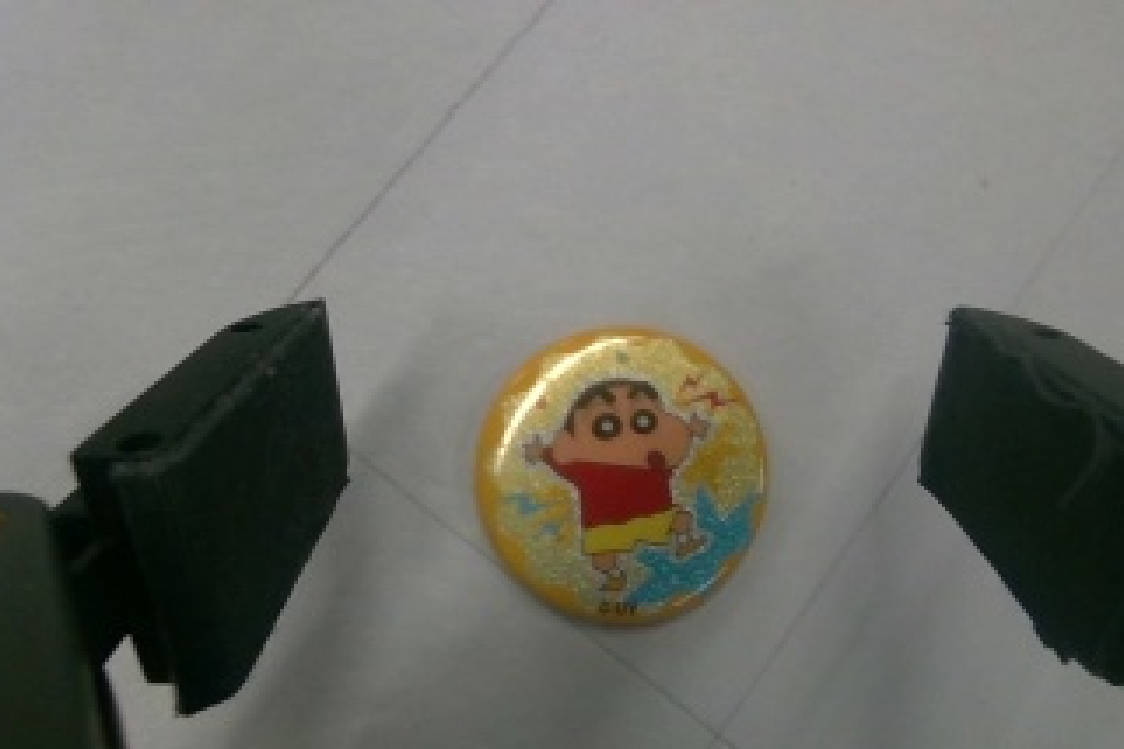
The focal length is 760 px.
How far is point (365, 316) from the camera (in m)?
0.118
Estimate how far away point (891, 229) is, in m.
0.125
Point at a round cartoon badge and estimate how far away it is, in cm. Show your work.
Location: (625, 446)
Opposite edges: (621, 330), (621, 621)
Apparent size = 621 - 330 = 291 px
Real size: about 4.3 cm
Depth = focal length * real size / apparent size = 760 * 4.3 / 291 = 11.2 cm
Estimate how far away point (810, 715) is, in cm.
11.6
